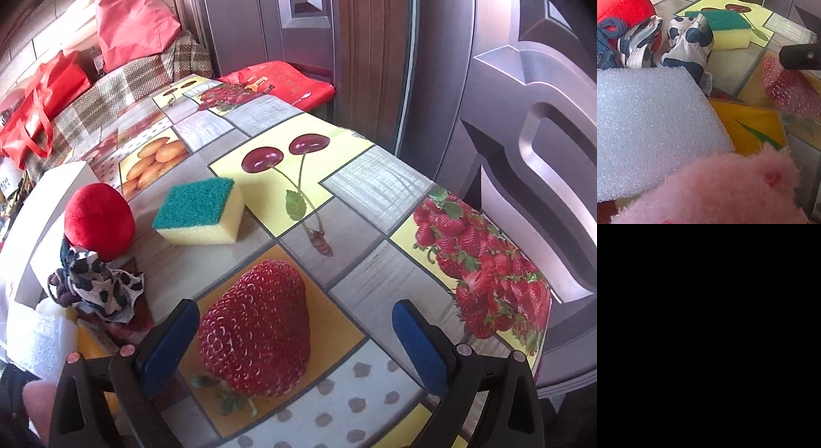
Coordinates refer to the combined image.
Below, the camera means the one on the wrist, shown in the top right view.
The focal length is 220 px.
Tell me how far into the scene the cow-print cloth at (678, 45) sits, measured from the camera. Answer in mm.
128 mm, roughly.
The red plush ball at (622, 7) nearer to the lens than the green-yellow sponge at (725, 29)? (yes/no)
Yes.
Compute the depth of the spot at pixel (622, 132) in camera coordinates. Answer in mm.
Somewhere near 73 mm.
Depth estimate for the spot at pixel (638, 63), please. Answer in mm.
About 123 mm.
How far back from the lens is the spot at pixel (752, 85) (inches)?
About 7.4 in from the camera.
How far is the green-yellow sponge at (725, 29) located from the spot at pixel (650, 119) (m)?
roughly 0.149 m
